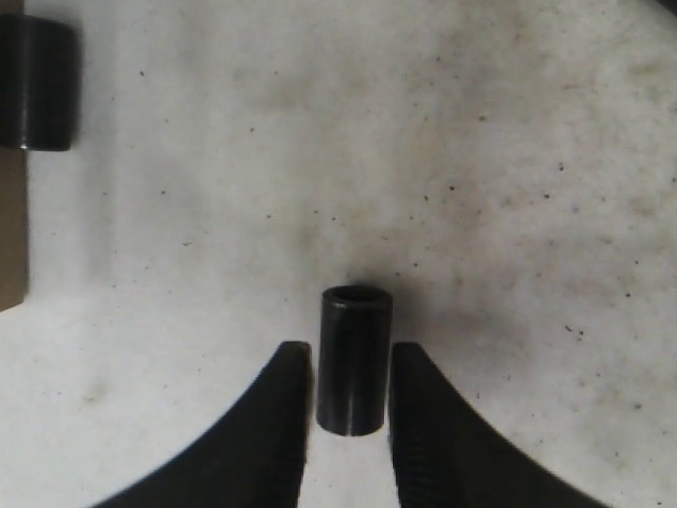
Could you work out the distance between the short black sleeve at 357,318 and pixel 253,280? Answer: approximately 3.6 cm
What's the distance to pixel 258,134 from the camera position? Answer: approximately 14.1 cm
Quick one: how much further out is pixel 103,443 than pixel 280,49? Answer: approximately 3.6 cm
Pixel 96,217 or pixel 649,240: which one is nearer the camera? Answer: pixel 649,240
Pixel 96,217 and pixel 258,134: distance? Answer: approximately 5.7 cm
Estimate depth: the short black sleeve at 357,318. Answer: approximately 12.8 cm
